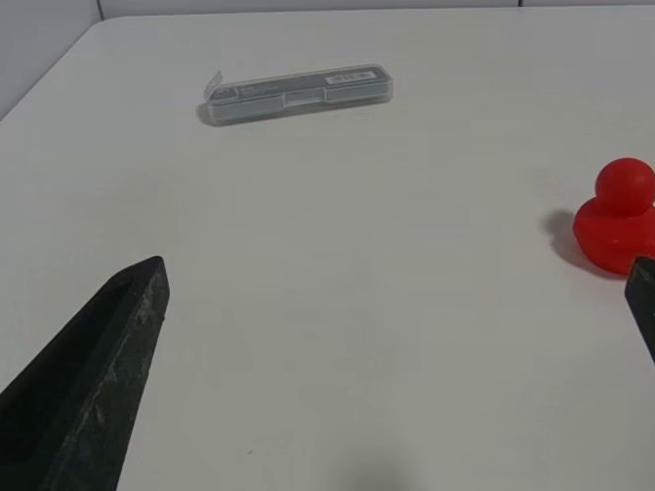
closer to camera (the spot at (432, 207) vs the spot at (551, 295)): the spot at (551, 295)
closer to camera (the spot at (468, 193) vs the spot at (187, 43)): the spot at (468, 193)
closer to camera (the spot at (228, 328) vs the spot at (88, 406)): the spot at (88, 406)
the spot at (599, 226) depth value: 31 centimeters
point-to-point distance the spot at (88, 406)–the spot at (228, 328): 21 centimeters
